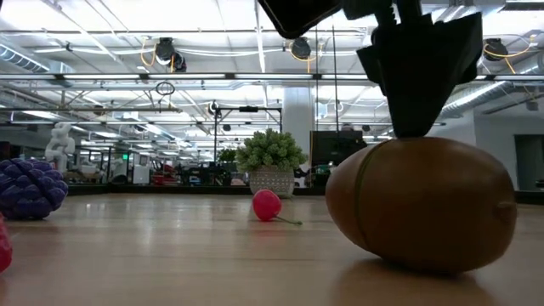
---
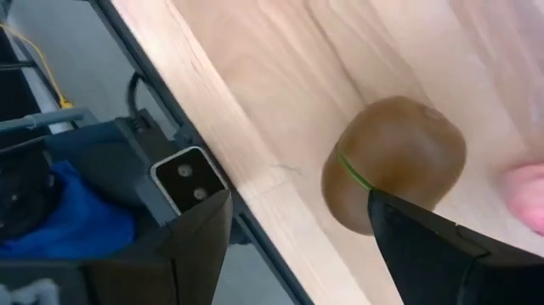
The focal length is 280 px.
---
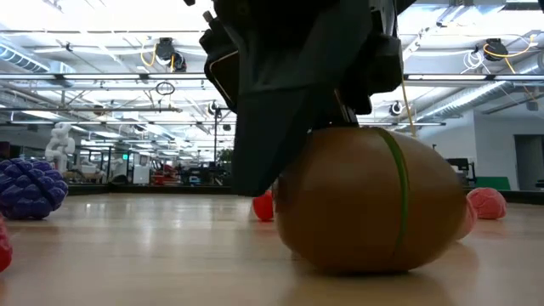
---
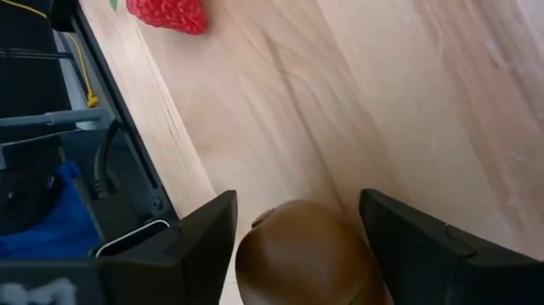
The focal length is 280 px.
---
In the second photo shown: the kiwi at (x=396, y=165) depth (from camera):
4.2 inches
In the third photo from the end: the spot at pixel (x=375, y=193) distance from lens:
4.0 inches
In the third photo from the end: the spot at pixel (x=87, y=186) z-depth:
26.8 inches
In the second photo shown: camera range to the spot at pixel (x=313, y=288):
8.2 inches
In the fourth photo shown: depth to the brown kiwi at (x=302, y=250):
3.4 inches
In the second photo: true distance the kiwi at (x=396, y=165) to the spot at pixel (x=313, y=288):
5.6 inches
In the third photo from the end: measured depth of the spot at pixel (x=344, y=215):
4.8 inches
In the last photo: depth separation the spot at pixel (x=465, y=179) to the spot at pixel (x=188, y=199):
3.2 inches
